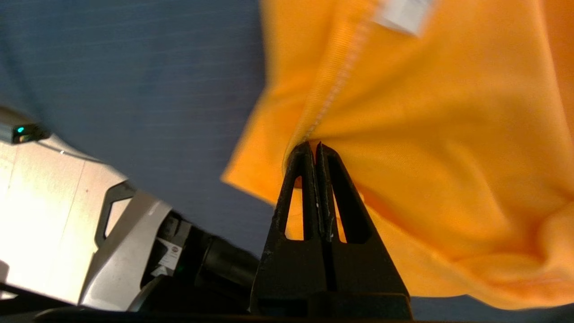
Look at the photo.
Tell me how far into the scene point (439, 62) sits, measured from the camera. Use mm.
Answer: 139 mm.
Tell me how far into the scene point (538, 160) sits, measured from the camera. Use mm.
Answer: 149 mm.
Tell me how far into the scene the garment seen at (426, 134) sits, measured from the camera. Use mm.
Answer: 155 mm.
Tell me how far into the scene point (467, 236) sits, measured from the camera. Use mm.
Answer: 171 mm.
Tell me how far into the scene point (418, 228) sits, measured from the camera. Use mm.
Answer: 173 mm.
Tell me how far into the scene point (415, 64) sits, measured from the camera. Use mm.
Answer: 140 mm.
